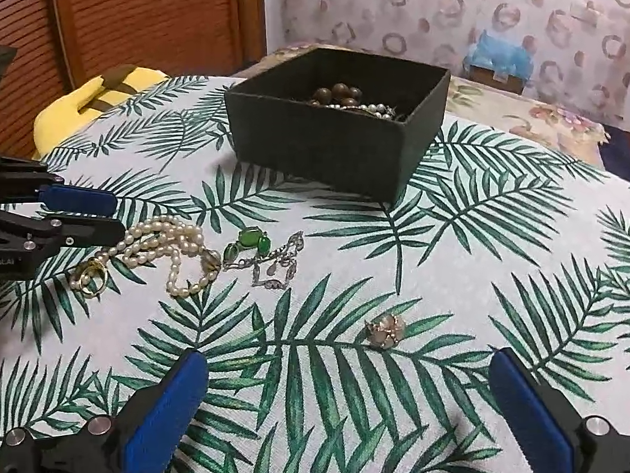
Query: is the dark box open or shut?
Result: the dark box is open at the top.
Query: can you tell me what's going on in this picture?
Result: a robot gripper is over a table with a leaf-print cloth, where some jewelry is laid out near a dark box with more beads inside.
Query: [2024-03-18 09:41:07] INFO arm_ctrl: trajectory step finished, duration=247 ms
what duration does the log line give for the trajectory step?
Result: the log gives a duration of 247 ms.
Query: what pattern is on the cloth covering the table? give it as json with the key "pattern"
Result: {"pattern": "green palm leaves"}
